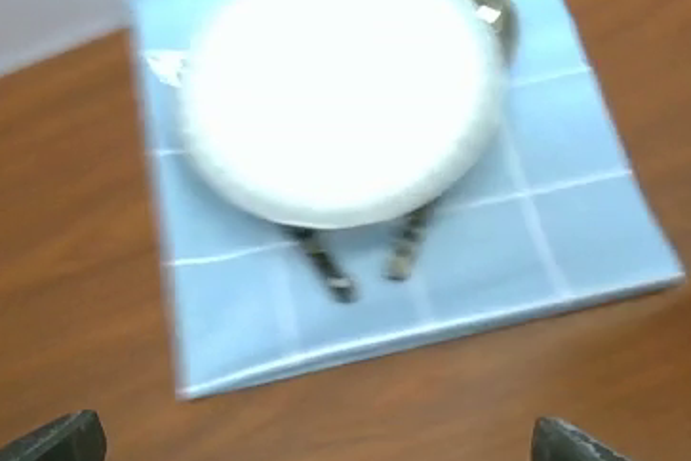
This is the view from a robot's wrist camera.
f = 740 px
Q1. Which side of the blue checked cloth at (547, 231) are the jaws on in the picture, left or right? Answer in JSON.
A1. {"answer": "left"}

Q2. To bring the blue checked cloth at (547, 231) to the white plate at (345, 82), should the robot move it toward the left or the right side of the image? Answer in JSON.
A2. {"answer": "left"}

Q3. Which way in the image, up or down, should the robot move the white plate at (345, 82) to put it at the blue checked cloth at (547, 231)? Answer in JSON.
A3. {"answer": "down"}

